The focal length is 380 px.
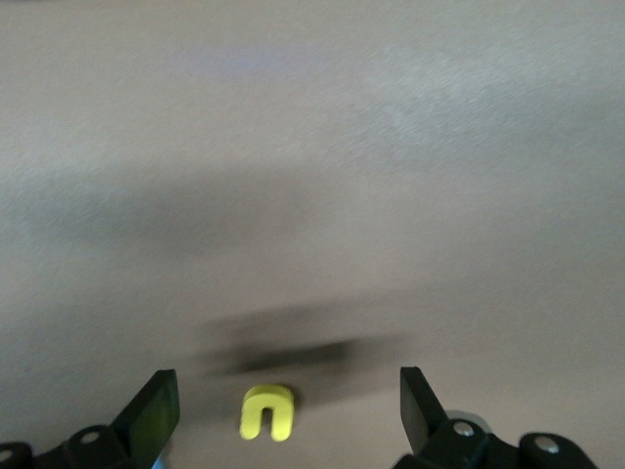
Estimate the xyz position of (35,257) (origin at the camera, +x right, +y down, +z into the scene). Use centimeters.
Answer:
(-11.9, 0.9, 16.0)

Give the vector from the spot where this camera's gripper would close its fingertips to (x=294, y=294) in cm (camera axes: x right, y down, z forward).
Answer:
(0.2, -3.3, 0.8)

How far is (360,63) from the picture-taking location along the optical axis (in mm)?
156

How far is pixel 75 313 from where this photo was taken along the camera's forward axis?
6.51 inches

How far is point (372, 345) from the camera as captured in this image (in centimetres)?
17.9

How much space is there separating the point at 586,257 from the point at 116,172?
0.711ft

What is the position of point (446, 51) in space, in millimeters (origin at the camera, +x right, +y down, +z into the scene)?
(55, -78, 158)

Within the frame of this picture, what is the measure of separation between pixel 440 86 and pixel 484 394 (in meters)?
0.149

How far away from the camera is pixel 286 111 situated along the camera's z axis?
15.7 centimetres

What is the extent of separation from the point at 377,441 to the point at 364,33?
0.190 metres

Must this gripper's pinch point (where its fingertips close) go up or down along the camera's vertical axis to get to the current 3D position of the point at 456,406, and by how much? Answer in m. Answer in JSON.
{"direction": "down", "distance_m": 0.026}

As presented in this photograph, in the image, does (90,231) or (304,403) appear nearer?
(90,231)

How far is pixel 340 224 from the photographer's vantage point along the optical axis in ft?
0.548

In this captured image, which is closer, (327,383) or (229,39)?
(229,39)

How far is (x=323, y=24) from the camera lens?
152 mm

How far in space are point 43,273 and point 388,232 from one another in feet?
0.495

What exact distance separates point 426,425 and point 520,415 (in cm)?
11.2

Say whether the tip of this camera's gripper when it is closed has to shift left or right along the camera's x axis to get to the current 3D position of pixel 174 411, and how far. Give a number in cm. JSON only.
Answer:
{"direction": "left", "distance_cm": 4.3}

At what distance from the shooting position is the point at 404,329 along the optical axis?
0.586ft

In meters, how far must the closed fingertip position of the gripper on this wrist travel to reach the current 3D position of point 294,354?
0.014

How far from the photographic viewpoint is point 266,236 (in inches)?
6.52

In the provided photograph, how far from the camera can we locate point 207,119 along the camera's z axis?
0.508 feet

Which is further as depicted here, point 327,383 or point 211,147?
point 327,383

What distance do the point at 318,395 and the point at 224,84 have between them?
14.6 cm

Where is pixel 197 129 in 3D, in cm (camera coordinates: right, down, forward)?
(-4.8, -4.4, 15.5)
